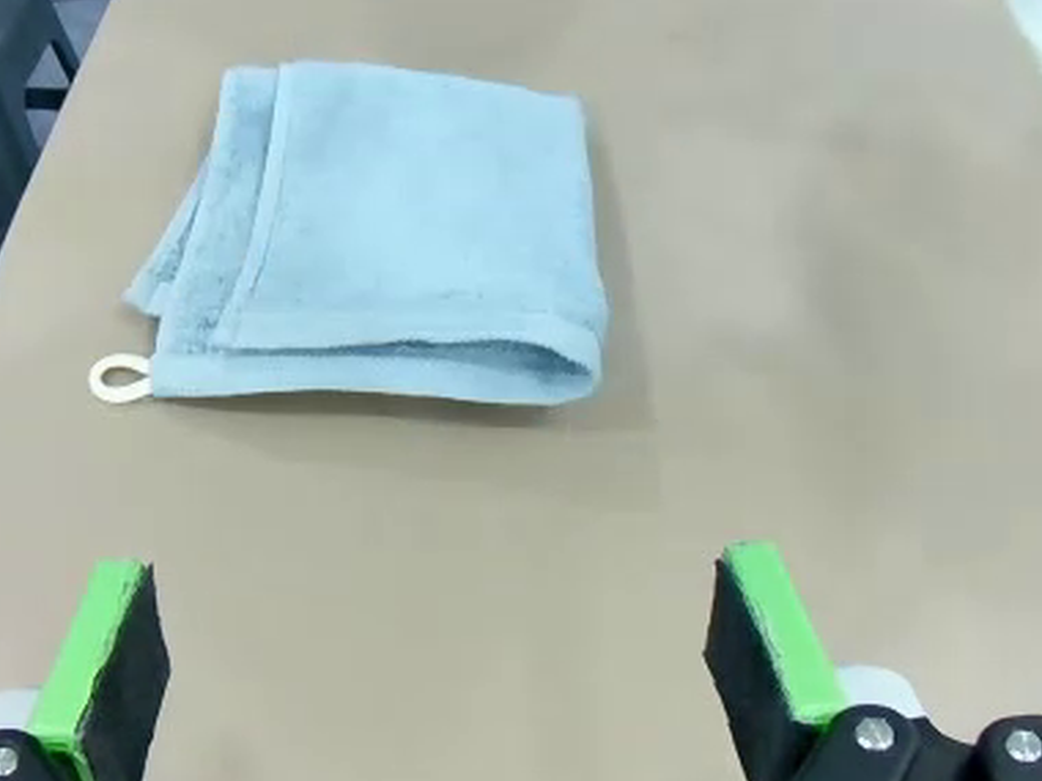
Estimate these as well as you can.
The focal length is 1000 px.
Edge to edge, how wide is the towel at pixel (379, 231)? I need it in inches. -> Close to 7.7 inches.
